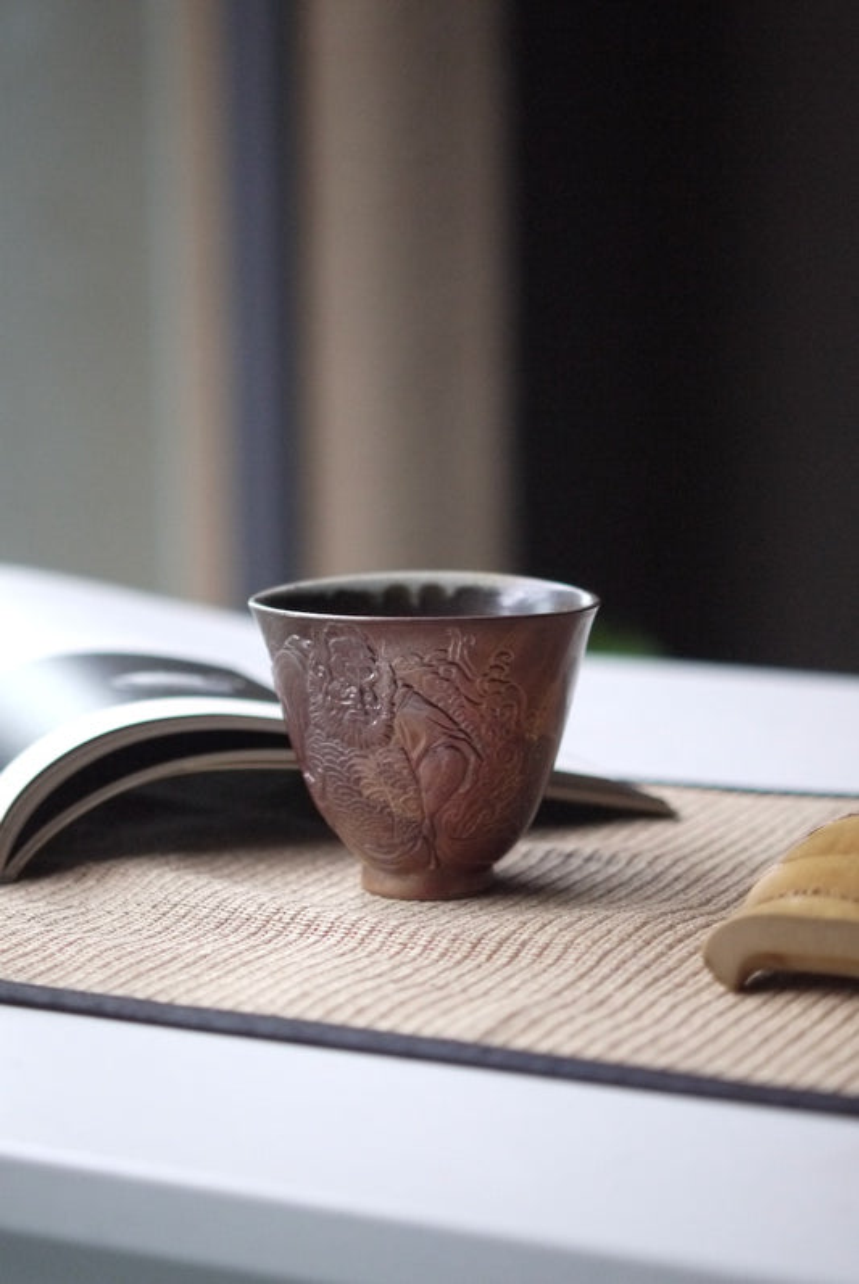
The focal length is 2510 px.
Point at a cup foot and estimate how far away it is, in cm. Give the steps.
Location: (426, 883)
Edges: (361, 883), (492, 882)
Size in pixels = √((492 − 361)² + (883 − 882)²) = 131 px
Real size ≈ 2.8 cm
Distance from the camera = focal length × real size ÷ size in pixels = 2510 × 2.8 ÷ 131 = 53.6 cm
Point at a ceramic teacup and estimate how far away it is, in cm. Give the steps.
Location: (424, 712)
Edges: (414, 574), (437, 899)
Size in pixels = √((437 − 414)² + (899 − 574)²) = 326 px
Real size ≈ 6.8 cm
Distance from the camera = focal length × real size ÷ size in pixels = 2510 × 6.8 ÷ 326 = 52.4 cm
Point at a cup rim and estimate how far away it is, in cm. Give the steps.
Location: (419, 579)
Edges: (252, 595), (597, 598)
Size in pixels = √((597 − 252)² + (598 − 595)²) = 345 px
Real size ≈ 7.6 cm
Distance from the camera = focal length × real size ÷ size in pixels = 2510 × 7.6 ÷ 345 = 55.3 cm
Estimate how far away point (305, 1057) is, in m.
0.46
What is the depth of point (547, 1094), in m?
0.44
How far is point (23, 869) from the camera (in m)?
0.56
